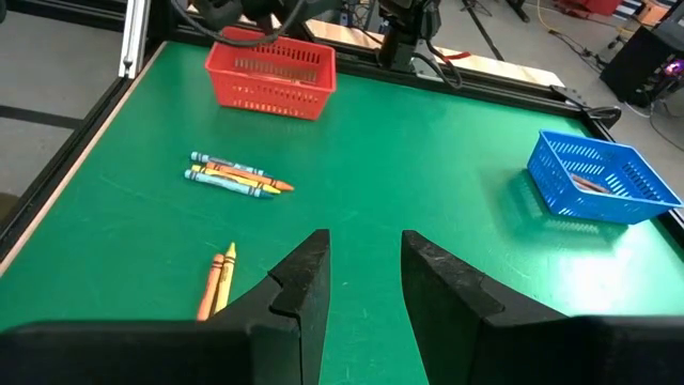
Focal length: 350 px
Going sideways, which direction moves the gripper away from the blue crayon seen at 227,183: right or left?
Right.
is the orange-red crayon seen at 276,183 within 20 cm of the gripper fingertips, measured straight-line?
Nope.
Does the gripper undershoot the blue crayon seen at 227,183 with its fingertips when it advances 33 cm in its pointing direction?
Nope.
